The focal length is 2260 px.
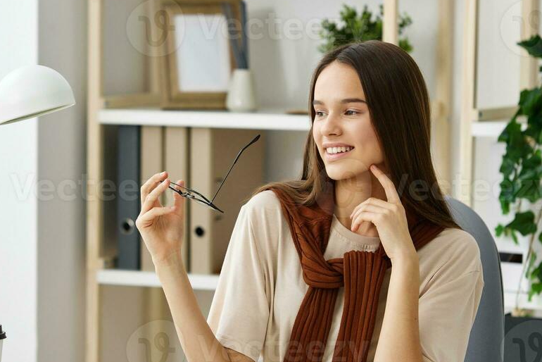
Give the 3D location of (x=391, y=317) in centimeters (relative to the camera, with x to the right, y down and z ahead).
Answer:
(17, 20, 329)

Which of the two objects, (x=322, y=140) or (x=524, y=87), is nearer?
(x=322, y=140)

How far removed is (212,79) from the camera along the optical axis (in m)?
5.69

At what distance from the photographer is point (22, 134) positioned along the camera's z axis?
521 centimetres

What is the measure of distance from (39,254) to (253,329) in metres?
1.77

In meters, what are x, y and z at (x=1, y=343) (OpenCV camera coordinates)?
(-0.38, 0.23, 3.14)

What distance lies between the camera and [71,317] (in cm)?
553

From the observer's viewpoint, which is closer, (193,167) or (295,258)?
(295,258)

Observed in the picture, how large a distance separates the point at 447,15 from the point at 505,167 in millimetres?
719

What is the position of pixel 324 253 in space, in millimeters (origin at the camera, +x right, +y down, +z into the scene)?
(85, 116, 3610)

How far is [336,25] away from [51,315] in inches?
39.7

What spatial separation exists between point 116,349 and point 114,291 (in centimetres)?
15

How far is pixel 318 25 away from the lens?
5.82m

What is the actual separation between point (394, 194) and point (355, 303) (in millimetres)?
191

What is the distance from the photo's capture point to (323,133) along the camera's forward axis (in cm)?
357

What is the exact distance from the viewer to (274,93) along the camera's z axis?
5.96 m

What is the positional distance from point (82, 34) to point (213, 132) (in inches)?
15.9

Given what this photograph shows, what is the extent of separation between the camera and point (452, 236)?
11.7 feet

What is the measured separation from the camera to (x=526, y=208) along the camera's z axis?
5063 millimetres

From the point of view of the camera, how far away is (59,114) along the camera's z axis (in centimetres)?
540

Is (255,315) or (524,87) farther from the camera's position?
(524,87)
